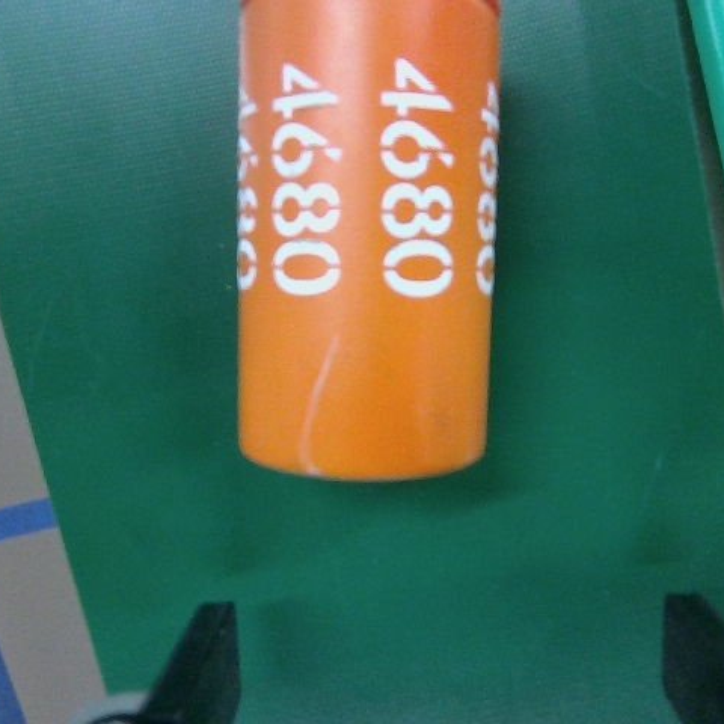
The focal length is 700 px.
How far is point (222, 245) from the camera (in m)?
0.14
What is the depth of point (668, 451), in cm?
15.1
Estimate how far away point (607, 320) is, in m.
0.15
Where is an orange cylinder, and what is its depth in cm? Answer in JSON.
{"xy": [368, 166], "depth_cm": 10.6}
